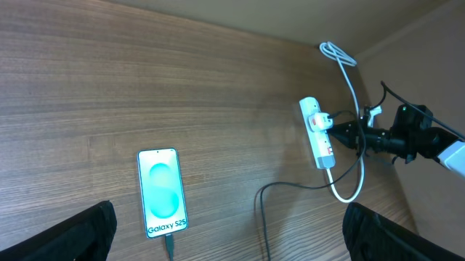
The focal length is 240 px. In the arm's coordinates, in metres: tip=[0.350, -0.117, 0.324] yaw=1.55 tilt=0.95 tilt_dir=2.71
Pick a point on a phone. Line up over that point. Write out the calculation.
Phone: pixel (162, 192)
Spot straight below the gripper: (124, 222)
Error right in the image ≈ 0.051 m
Error up in the image ≈ 0.049 m
Image right, in the arm's axes = (cos(yaw), sin(yaw)) = (cos(1.55), sin(1.55)) = (0.021, 1.000)
Image up, in the arm's axes = (-sin(yaw), cos(yaw)) = (-1.000, 0.021)
Move = error right × image right + error up × image up = 0.051 × (0.021, 1.000) + 0.049 × (-1.000, 0.021) = (-0.048, 0.052) m
Goal = tip + move = (0.350, -0.117) + (-0.048, 0.052) = (0.302, -0.065) m
Length of the move = √((-0.048)² + 0.052²) = 0.071 m
Lined up before the move (within 0.02 m)? 0.071 ≥ 0.02, so no
